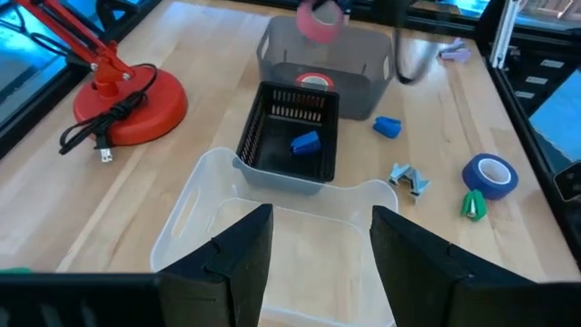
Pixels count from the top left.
Compared with the jaws, is the black basket at (273, 149) on the left or the right? Format: JSON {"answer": "left"}
how far till the fingertips are even with the grey stapler remover at (408, 177)
Give it in meters. Format: JSON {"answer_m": 0.260}
The small blue stapler at (305, 143): still ahead of the fingertips after they advance 0.1 meters in the direction they face? Format: JSON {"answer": true}
Where does the grey stapler remover at (408, 177) sit laterally compared with the fingertips? Give it in meters. Format: JSON Count left as positive. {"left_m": -0.140}
